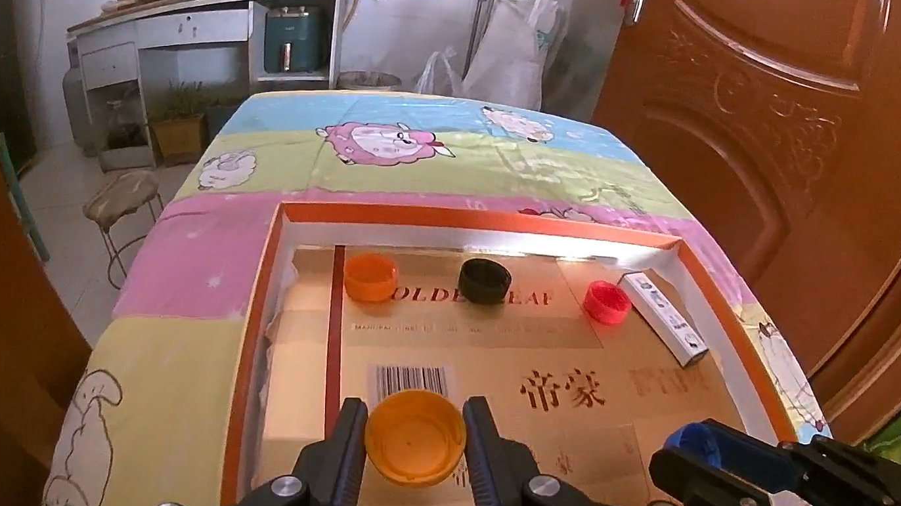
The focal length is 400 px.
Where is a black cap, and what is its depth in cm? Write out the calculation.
Location: (484, 283)
Endpoints: (459, 276), (509, 287)
Size in the image = √((509 - 459)² + (287 - 276)²) = 51 px
Actual size ≈ 2.9 cm
Depth = focal length × actual size / size in the image = 400 × 2.9 / 51 = 22.7 cm
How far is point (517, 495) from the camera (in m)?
0.076
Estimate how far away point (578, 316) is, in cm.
23.2
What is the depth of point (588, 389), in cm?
19.2
